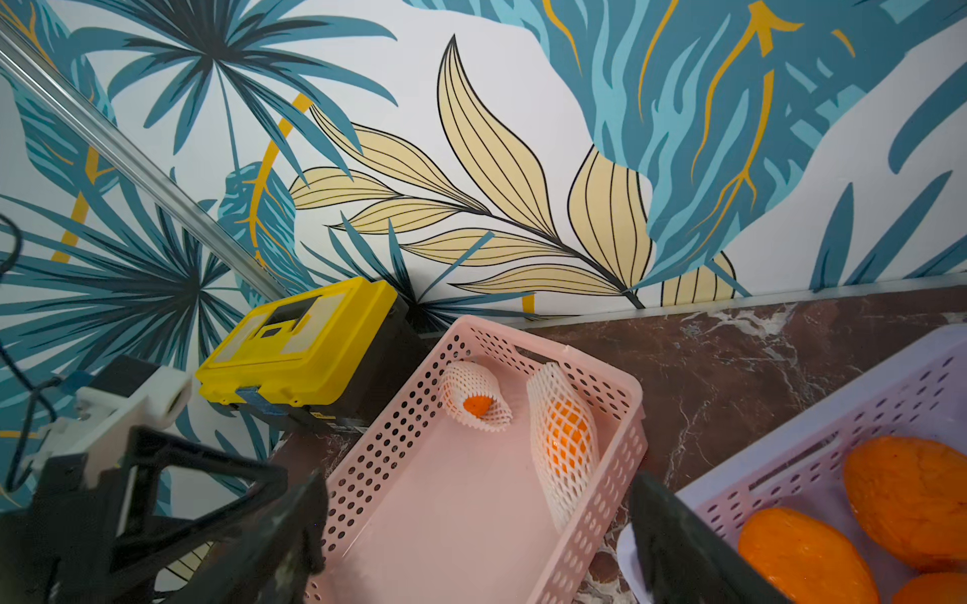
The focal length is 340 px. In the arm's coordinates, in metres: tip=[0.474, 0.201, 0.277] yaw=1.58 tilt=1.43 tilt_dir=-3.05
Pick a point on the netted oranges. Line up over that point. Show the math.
Netted oranges: pixel (565, 439)
Where the gripper would land: below the image
Offset right in the image ≈ -0.011 m
Offset up in the image ≈ 0.128 m
Image right, in the arm's axes = (cos(yaw), sin(yaw)) = (cos(1.58), sin(1.58)) = (-0.009, 1.000)
Image up, in the arm's axes = (-sin(yaw), cos(yaw)) = (-1.000, -0.009)
Move = offset right · image right + offset up · image up = -0.011 · (-0.009, 1.000) + 0.128 · (-1.000, -0.009) = (-0.128, -0.012) m
Target = tip + move = (0.474, 0.201) + (-0.128, -0.012) = (0.346, 0.189) m
Length of the move = √((-0.128)² + (-0.012)²) = 0.129 m
Lined up before the move (within 0.02 m)? 0.129 ≥ 0.02, so no
